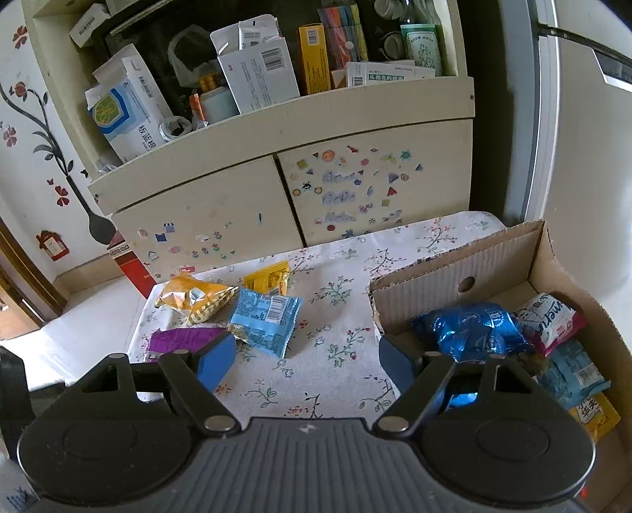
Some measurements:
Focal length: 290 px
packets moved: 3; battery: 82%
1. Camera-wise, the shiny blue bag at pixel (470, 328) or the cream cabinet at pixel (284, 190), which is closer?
the shiny blue bag
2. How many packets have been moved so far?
3 packets
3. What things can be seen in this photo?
Colourful packets, an open cardboard box, a patterned cloth, a cream cabinet with stickers, a cluttered shelf, a fridge and a black gripper.
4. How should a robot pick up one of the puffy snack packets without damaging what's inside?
Grip it gently by a crimped edge so the contents aren't crushed.
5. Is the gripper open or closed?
Open
